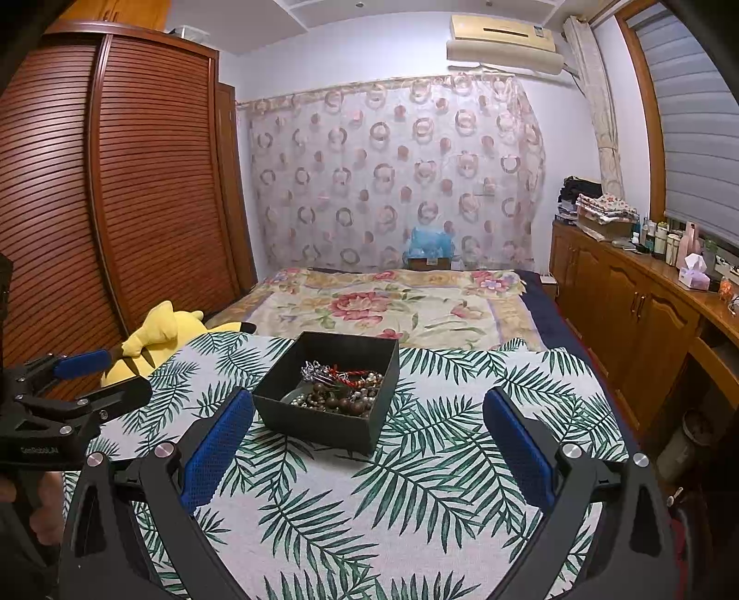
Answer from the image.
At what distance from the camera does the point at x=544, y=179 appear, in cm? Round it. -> Depth: 166 cm.
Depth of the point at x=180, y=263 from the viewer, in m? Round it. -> Approximately 1.02 m.
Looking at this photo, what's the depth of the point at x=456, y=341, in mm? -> Roughly 910 mm from the viewpoint.
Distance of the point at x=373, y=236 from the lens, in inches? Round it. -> 84 in, roughly.
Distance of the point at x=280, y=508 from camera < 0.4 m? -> Yes.
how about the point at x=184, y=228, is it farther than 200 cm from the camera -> No.
